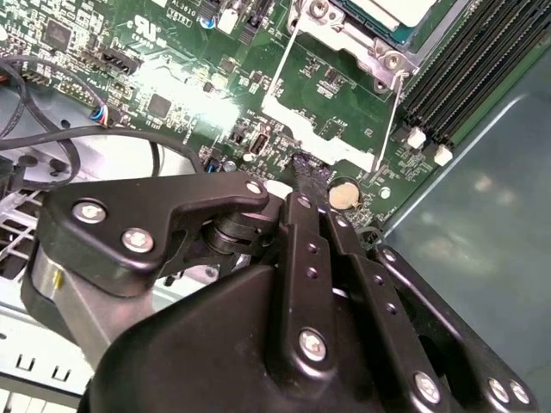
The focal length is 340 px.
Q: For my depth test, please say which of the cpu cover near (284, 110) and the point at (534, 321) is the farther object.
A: The cpu cover near (284, 110)
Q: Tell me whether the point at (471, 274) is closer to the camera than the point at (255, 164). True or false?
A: True
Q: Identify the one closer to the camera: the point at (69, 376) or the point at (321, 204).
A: The point at (321, 204)
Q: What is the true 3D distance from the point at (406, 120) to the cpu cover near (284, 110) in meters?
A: 0.066 metres
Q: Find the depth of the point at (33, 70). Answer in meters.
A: 0.182 metres
